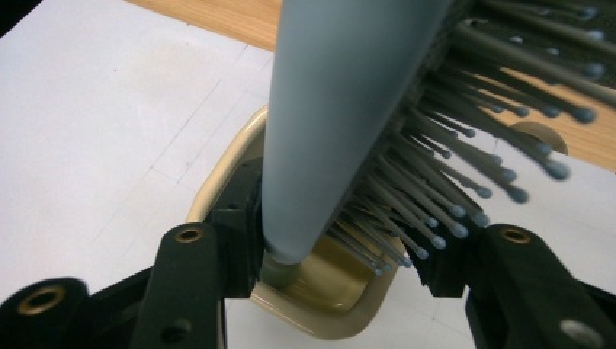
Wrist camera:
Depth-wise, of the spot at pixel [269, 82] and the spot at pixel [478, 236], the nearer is the spot at pixel [478, 236].
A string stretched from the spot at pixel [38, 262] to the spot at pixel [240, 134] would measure two hundred nineteen millimetres.
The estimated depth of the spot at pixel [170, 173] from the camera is two hundred fifty-nine millimetres.
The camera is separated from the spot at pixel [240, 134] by one hundred thirty-seven millimetres.
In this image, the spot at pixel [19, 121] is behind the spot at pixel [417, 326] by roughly one hundred six millimetres.
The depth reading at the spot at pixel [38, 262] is two hundred thirty-eight millimetres.
